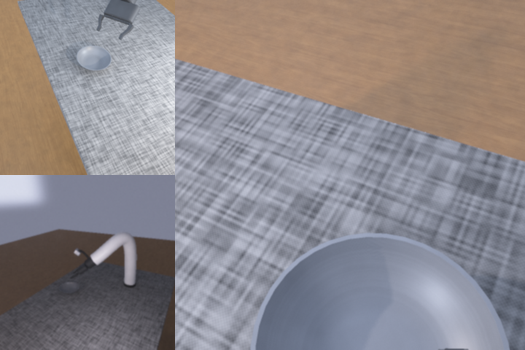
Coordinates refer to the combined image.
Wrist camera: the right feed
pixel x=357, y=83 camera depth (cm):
151
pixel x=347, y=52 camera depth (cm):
162
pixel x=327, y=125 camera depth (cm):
40
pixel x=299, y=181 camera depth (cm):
36
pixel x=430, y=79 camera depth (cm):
150
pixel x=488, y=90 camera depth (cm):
145
